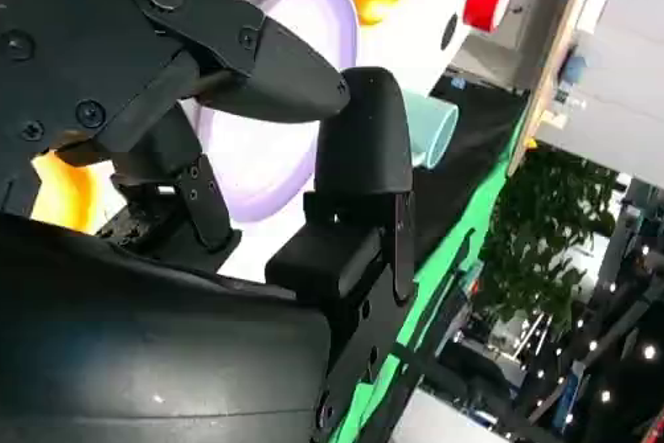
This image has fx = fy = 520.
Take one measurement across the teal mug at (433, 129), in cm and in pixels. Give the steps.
Physical size: about 8.3 cm
Edges: (429, 96), (438, 163)
Size in pixels = sqrt((438 - 429)^2 + (163 - 96)^2) = 68 px
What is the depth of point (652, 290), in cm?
453.1
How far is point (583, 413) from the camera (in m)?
4.964
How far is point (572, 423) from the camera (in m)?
5.017
